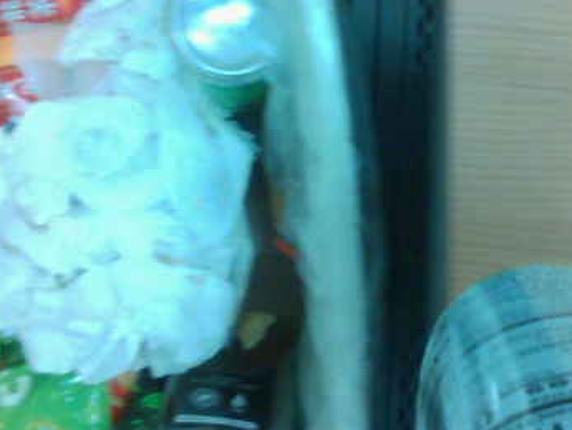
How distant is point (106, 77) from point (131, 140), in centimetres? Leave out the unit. 3
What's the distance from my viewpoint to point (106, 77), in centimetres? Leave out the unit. 48
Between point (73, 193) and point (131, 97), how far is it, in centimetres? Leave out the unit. 5
